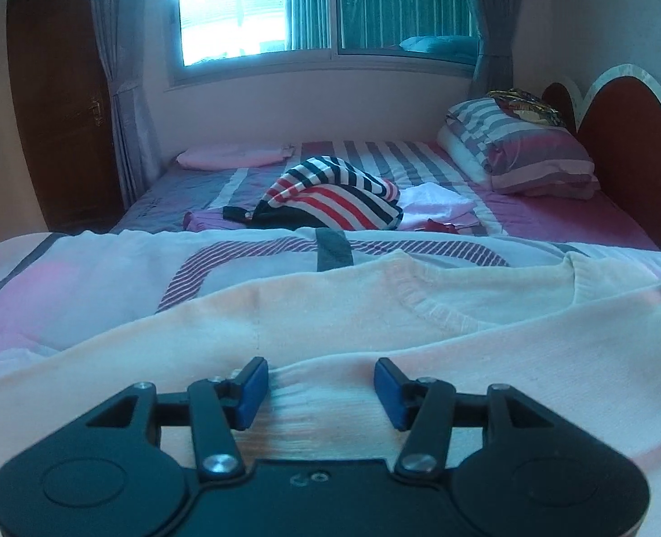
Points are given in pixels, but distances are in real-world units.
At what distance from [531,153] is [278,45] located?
1356mm

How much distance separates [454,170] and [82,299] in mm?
1299

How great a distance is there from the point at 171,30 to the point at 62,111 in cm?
81.7

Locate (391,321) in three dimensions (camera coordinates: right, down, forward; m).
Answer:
(0.034, 0.029, 0.185)

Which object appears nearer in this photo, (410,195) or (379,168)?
(410,195)

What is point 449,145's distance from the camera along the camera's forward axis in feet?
4.57

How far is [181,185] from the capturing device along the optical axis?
1200 millimetres

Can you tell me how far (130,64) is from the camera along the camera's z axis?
124.3 centimetres

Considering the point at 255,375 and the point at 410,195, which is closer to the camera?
the point at 255,375

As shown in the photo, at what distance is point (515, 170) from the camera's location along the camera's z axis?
1021mm

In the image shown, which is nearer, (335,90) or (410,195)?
(410,195)

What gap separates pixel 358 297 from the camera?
20.2 cm

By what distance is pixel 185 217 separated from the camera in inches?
32.75

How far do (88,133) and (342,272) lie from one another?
203.1 centimetres

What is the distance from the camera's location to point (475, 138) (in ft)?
3.87

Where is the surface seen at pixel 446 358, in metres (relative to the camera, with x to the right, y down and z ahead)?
(0.060, 0.046, 0.162)

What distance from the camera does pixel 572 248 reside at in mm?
273
